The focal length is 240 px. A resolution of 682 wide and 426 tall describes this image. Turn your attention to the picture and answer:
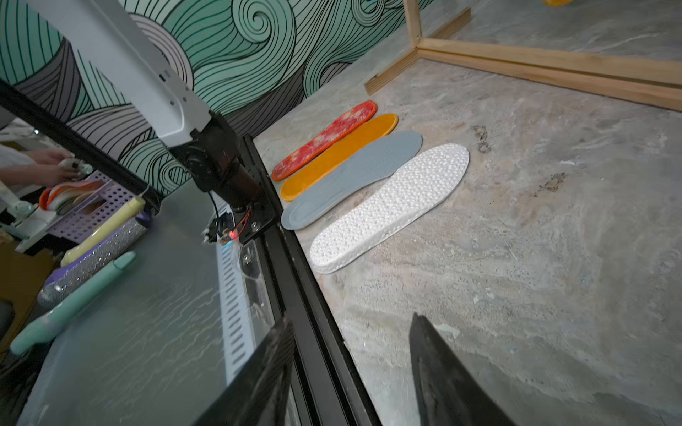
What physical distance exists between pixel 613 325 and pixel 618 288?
0.028 meters

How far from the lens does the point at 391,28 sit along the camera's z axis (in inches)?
29.31

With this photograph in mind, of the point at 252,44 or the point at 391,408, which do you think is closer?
the point at 391,408

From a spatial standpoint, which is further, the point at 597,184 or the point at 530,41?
the point at 530,41

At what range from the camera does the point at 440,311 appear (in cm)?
21.6

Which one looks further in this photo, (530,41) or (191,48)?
(191,48)

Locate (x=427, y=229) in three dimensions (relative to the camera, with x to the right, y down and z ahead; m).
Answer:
(0.091, 0.021, 0.271)

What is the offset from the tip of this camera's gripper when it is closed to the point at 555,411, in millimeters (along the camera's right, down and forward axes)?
(133, 70, 59)

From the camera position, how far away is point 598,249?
0.195m

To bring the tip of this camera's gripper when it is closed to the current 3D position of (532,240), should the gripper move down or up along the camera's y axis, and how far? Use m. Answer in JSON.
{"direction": "up", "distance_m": 0.025}

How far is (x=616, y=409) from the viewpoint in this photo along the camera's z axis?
144 mm

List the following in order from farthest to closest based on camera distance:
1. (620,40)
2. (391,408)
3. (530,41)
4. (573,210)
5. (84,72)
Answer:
(84,72) → (530,41) → (620,40) → (573,210) → (391,408)

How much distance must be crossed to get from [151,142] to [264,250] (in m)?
0.533

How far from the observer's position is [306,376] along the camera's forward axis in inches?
9.23

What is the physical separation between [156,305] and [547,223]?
1.810 feet

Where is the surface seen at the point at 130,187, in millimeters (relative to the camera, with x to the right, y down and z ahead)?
(-597, -57, 660)

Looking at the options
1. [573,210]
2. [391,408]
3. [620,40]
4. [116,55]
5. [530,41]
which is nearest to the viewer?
[391,408]

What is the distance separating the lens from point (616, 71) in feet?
0.821

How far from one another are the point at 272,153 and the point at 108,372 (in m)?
0.442

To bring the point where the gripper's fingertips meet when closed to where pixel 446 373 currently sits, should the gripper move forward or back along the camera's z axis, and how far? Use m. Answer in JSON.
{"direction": "back", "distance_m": 0.034}

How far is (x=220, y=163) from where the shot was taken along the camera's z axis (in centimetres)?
36.4

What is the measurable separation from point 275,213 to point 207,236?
16.1 centimetres

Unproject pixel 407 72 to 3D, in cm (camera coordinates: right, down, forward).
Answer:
(13.2, -28.1, 52.4)

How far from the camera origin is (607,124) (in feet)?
0.839

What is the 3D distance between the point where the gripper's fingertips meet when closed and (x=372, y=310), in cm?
15.6

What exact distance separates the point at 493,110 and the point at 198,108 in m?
0.415

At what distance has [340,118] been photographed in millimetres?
505
